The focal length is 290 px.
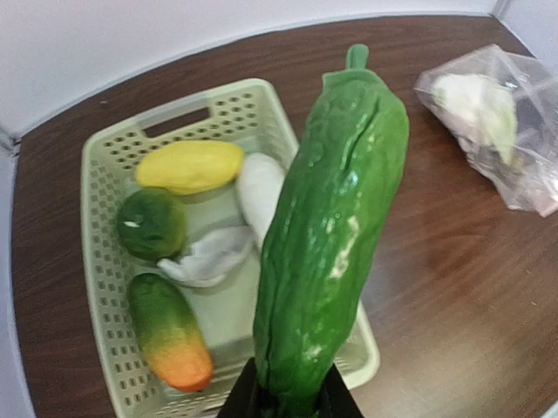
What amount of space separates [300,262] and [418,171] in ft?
1.02

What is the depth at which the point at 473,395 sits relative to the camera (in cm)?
24.0

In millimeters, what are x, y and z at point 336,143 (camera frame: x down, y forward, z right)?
(-20, 74, 13)

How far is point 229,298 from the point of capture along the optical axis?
0.926ft

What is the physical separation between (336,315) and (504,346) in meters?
0.33

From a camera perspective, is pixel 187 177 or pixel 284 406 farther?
pixel 187 177

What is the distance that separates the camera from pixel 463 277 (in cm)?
28.8

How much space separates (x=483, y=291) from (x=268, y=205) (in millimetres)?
264

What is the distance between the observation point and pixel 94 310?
0.655 ft

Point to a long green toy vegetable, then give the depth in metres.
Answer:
(331, 235), 0.075 metres

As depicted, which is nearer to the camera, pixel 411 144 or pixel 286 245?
pixel 286 245

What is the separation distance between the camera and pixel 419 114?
367mm

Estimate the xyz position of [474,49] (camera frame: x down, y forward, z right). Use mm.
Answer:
(-337, 437, 376)

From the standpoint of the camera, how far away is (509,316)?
0.27 meters

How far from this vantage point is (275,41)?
422 millimetres

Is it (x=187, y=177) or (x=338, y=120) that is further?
(x=187, y=177)

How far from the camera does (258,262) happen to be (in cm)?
29.4

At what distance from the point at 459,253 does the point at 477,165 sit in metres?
0.12
